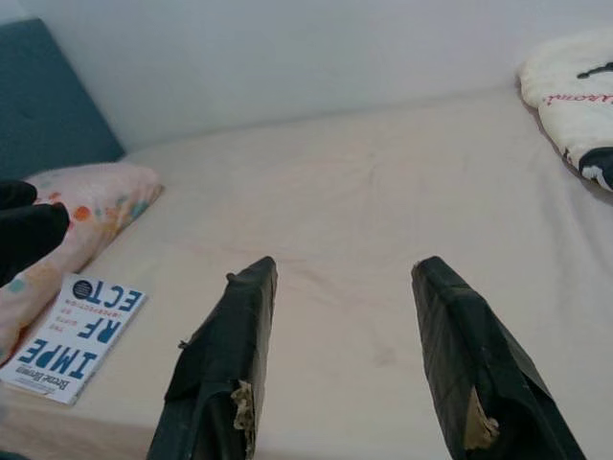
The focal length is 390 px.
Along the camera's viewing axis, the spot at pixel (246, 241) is 0.728 m out.
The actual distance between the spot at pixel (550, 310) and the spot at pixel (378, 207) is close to 0.322 m.
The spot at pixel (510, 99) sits 0.869 m from the camera.
